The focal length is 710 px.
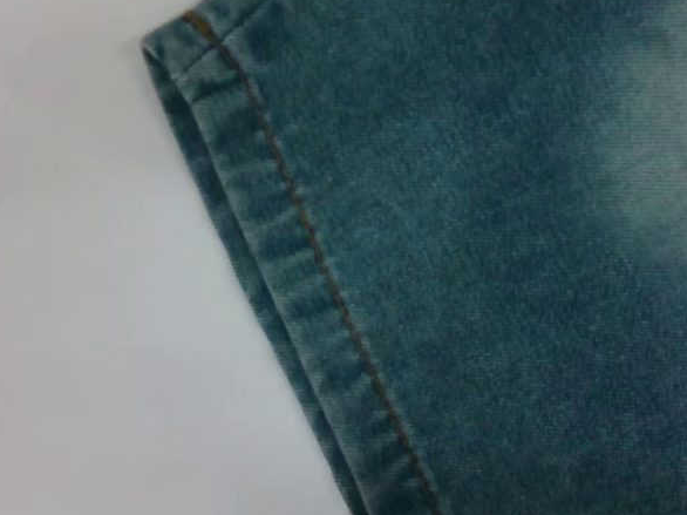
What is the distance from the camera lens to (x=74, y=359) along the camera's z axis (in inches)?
7.73

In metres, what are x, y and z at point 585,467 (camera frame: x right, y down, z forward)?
(0.059, 0.051, 0.179)

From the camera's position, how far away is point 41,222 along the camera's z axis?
192 mm

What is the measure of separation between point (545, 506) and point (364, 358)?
5.8cm

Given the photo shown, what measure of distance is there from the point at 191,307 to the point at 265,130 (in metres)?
0.051

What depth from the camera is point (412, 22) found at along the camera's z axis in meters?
0.174

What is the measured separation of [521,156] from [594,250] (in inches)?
1.12

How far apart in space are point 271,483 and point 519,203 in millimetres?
100

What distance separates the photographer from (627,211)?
0.172 meters

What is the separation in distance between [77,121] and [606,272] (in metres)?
0.139

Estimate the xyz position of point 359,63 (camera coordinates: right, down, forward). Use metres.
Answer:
(0.004, -0.048, 0.178)

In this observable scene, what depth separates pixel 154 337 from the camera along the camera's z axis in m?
0.193

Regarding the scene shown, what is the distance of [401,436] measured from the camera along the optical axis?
0.601 ft

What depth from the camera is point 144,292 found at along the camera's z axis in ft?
0.628

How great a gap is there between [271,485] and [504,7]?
5.37 inches

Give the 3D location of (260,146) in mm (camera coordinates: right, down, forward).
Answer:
(-21, -29, 184)

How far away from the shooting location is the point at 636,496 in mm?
178

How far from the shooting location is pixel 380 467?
18.5cm
